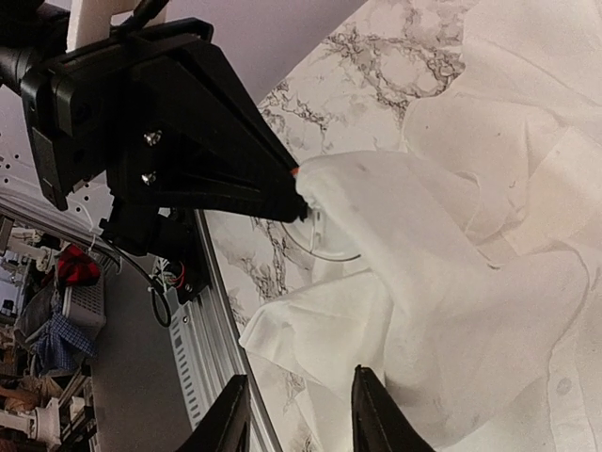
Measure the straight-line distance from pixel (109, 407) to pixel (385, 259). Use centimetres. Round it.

about 67 centimetres

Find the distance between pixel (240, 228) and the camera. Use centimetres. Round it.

about 44 centimetres

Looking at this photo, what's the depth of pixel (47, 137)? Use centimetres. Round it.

about 8 centimetres

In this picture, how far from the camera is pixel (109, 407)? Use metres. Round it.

about 0.51 metres

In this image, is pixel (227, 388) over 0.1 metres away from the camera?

nope

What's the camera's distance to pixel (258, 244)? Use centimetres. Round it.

about 40 centimetres

